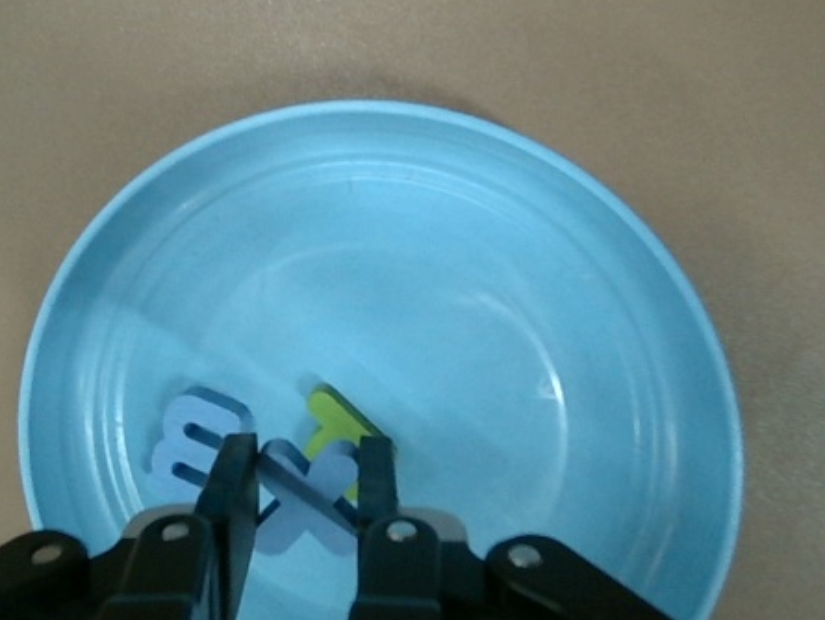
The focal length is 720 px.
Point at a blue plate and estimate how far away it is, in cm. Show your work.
Position in the image: (408, 257)
Endpoints: (45, 299), (730, 390)
Apparent size = √((730 - 45)² + (390 - 299)²) = 691 px
Actual size ≈ 18.4 cm
Distance = focal length × actual size / apparent size = 720 × 18.4 / 691 = 19.2 cm
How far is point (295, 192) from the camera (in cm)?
20.6
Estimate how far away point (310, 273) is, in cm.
21.3
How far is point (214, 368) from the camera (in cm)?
22.0
